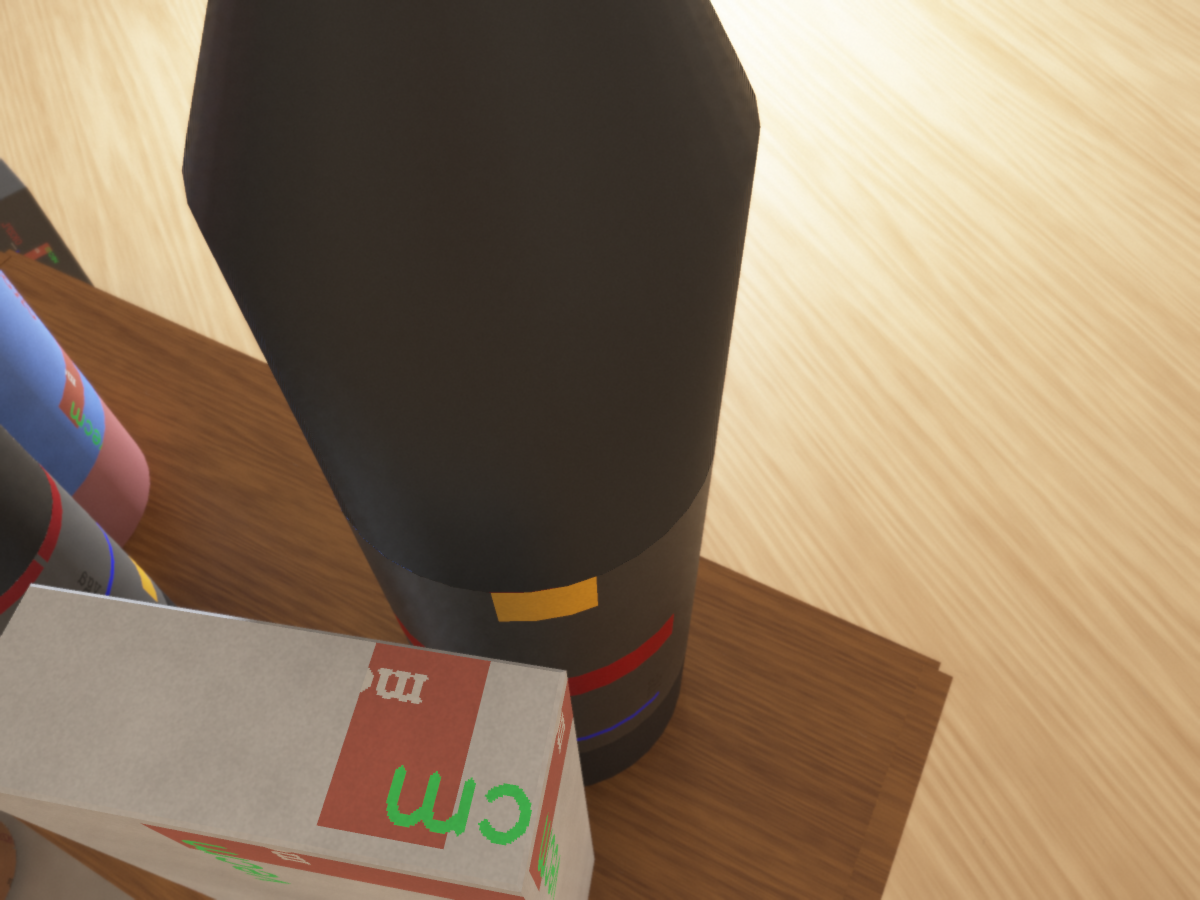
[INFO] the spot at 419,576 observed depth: 0.19 meters
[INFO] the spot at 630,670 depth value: 0.24 meters
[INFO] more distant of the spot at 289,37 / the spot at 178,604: the spot at 178,604
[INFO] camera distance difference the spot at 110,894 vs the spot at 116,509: 0.09 meters
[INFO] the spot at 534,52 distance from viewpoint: 0.10 meters
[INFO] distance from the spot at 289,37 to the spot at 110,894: 0.47 meters
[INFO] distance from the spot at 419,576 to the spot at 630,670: 0.08 meters
